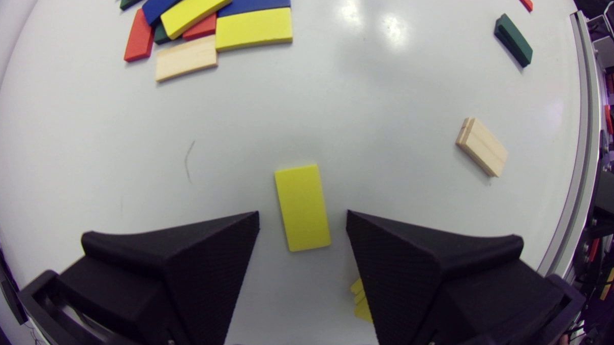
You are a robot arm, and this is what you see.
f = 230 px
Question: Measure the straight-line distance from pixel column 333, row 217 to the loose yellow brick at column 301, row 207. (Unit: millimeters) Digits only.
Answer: 18

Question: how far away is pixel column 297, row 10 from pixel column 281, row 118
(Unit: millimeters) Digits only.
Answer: 65

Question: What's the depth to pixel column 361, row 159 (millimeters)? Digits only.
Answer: 114

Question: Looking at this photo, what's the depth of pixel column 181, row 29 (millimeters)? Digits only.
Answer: 97

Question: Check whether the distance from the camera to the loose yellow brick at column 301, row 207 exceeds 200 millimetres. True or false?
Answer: False.

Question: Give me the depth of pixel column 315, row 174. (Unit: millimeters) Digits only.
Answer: 111

